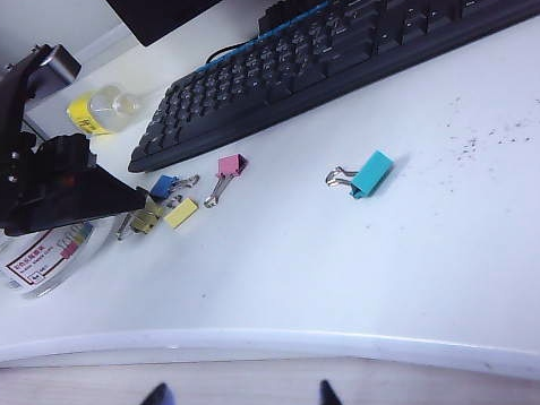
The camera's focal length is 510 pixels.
To get the yellow clip located at <185, 209> sliding away from the blue clip located at <363, 181>, which side of it do I hit, right or left, camera view?

right

Poking the blue clip located at <363, 181> so it drifts away from the yellow clip located at <185, 209>: left or right side, as the camera sees it?

left

